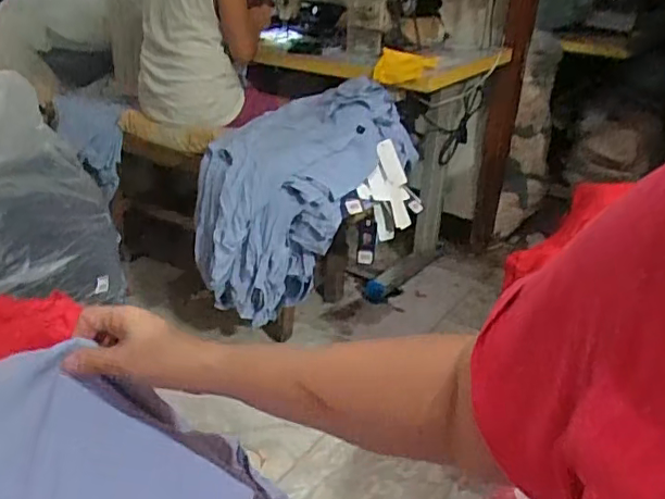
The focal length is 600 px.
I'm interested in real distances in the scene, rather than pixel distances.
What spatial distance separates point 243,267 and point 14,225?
596 mm

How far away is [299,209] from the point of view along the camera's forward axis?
1.427m

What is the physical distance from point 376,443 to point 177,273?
1468 mm

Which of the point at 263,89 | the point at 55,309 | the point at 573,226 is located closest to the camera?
the point at 55,309

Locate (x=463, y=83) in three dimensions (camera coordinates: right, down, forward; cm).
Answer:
(43.7, -56.1, 209.8)

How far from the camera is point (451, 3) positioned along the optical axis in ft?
8.289

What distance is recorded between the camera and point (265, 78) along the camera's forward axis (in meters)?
2.082

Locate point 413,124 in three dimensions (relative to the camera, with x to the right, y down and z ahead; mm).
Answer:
(302, -473, 2338)

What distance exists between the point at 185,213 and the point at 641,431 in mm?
1859

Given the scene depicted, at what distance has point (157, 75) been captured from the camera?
5.724 feet

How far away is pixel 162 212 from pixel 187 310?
0.369 metres

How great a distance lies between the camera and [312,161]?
1.499 m

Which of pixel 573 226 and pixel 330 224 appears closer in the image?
pixel 573 226

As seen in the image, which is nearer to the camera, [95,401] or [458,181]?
[95,401]

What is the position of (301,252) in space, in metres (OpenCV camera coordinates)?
(-0.081, 0.009, 1.519)

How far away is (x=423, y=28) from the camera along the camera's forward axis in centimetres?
238.4

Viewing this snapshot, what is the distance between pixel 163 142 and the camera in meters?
1.768

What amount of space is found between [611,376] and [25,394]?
37.7 centimetres

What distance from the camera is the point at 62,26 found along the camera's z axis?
6.731ft

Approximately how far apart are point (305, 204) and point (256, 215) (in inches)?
4.83

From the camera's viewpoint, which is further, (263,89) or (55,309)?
(263,89)

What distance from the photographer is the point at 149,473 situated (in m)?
0.423

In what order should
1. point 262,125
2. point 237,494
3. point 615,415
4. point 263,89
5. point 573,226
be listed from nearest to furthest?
point 615,415
point 237,494
point 573,226
point 262,125
point 263,89
